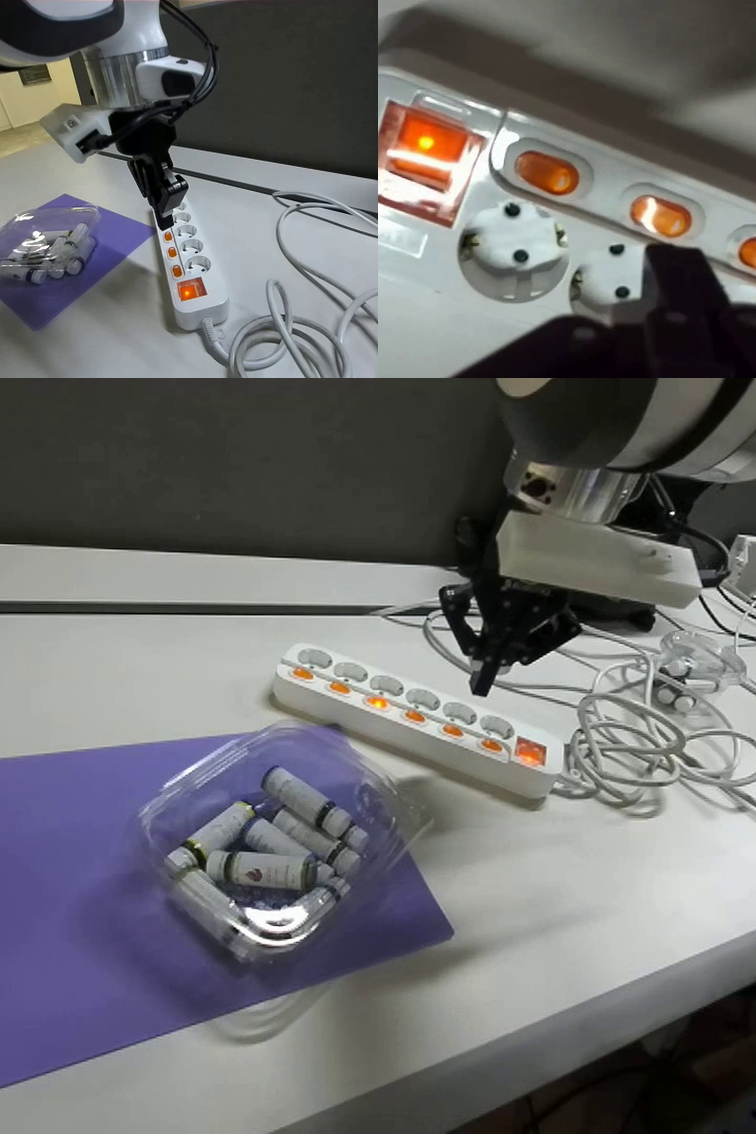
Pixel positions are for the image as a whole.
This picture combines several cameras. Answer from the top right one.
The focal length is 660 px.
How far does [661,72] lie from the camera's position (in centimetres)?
25.0

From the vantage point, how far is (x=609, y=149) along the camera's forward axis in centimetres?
22.1

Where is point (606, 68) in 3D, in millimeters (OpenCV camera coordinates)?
(15, -45, 249)

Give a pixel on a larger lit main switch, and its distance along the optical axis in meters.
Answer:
[425,159], 0.220 meters

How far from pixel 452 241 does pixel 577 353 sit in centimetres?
12.3

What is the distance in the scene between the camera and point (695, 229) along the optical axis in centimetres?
23.1

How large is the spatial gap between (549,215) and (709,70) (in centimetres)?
8.0

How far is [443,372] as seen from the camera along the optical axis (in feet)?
0.968

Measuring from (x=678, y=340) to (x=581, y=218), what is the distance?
0.110 metres

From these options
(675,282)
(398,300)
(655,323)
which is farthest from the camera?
(398,300)

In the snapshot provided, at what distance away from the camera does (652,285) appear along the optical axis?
15.2cm

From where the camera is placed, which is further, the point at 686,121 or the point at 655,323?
the point at 686,121

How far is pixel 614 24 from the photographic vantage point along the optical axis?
0.799ft

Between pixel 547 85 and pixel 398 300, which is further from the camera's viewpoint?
pixel 398 300

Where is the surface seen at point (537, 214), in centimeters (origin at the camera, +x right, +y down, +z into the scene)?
(-1.1, 0.9, 24.3)

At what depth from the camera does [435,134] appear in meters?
0.218

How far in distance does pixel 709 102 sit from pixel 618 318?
8.8 cm

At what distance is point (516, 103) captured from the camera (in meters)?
0.223
